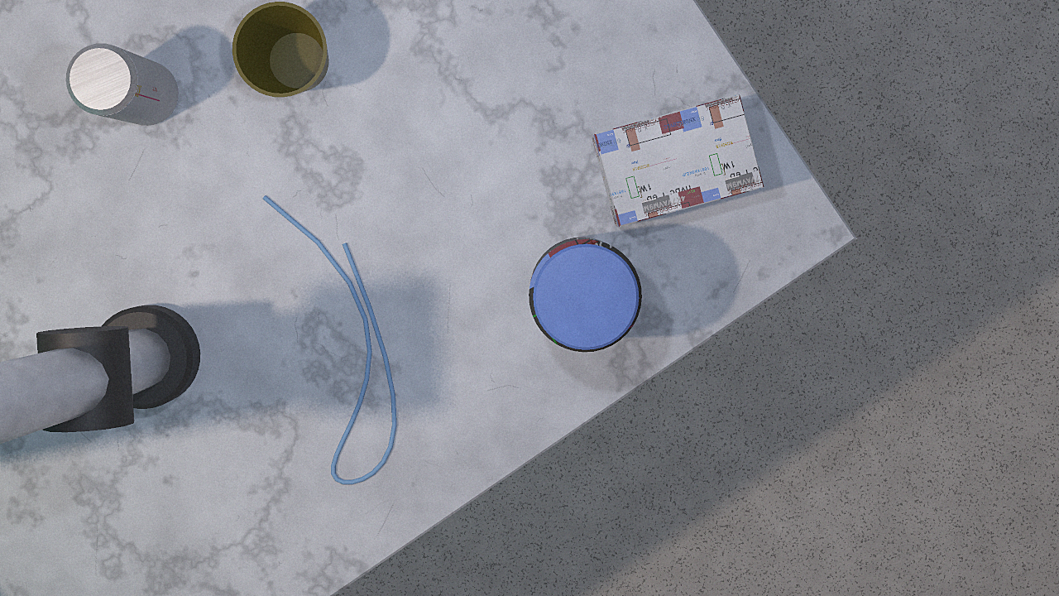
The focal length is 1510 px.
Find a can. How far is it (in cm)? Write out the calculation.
Location: (121, 85)
Opposite edges: (114, 118), (130, 52)
Apparent span = √((130 − 114)² + (118 − 52)²) = 68 px
True span ≈ 5.0 cm
Distance from the camera = focal length × true span ÷ apparent span = 1510 × 5.0 ÷ 68 = 111.0 cm
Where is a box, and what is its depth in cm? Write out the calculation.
Location: (678, 161)
Opposite edges: (603, 181), (751, 140)
Apparent span = √((751 − 603)² + (181 − 140)²) = 154 px
True span ≈ 12.0 cm
Distance from the camera = focal length × true span ÷ apparent span = 1510 × 12.0 ÷ 154 = 117.7 cm
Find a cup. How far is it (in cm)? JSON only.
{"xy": [280, 50], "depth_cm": 123.6}
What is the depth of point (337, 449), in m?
1.254
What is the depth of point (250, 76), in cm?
116.8
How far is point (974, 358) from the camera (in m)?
2.162
